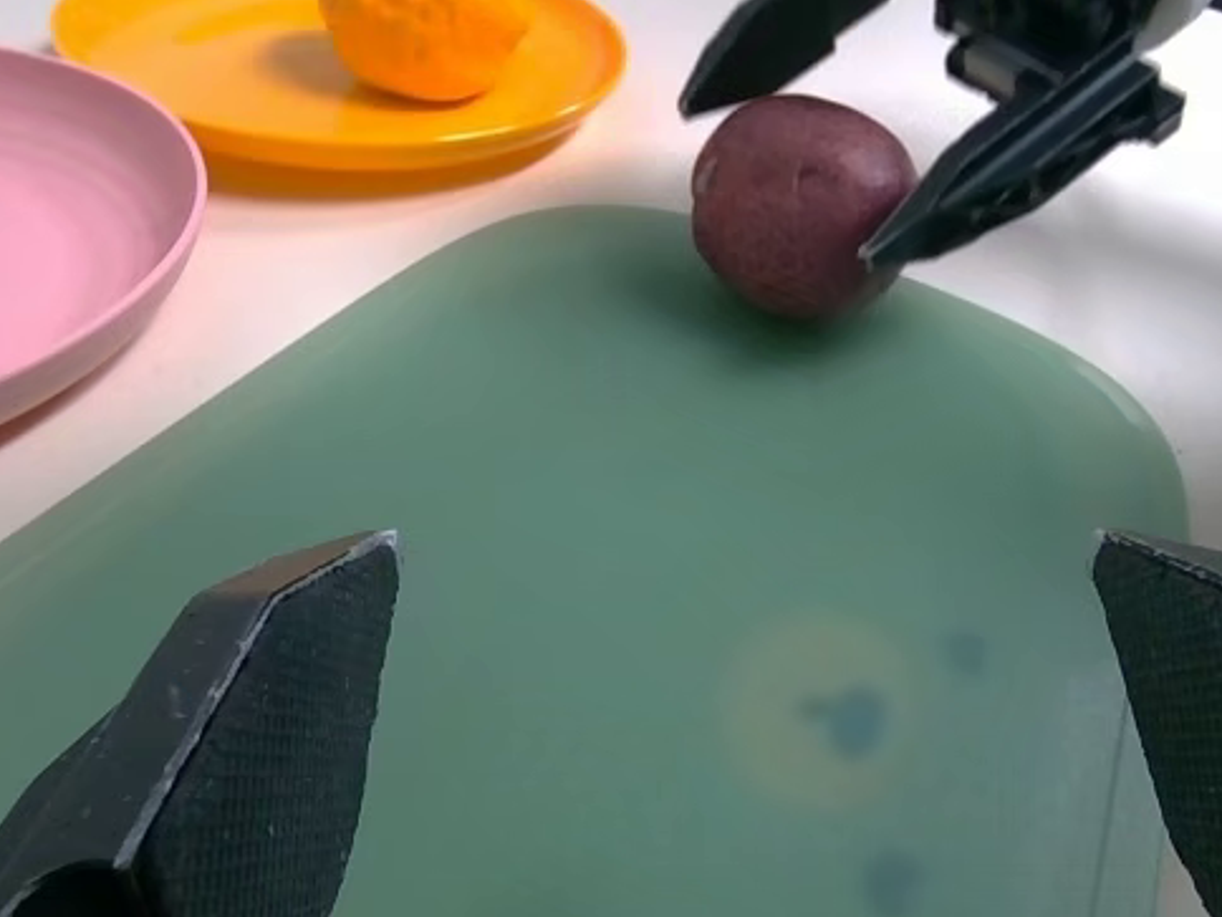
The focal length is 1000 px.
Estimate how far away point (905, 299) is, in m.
0.30
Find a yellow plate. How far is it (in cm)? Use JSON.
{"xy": [210, 26], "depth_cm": 38.2}
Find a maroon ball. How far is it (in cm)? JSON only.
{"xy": [799, 178], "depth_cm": 24.1}
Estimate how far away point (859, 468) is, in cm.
23.7
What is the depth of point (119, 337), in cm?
22.8
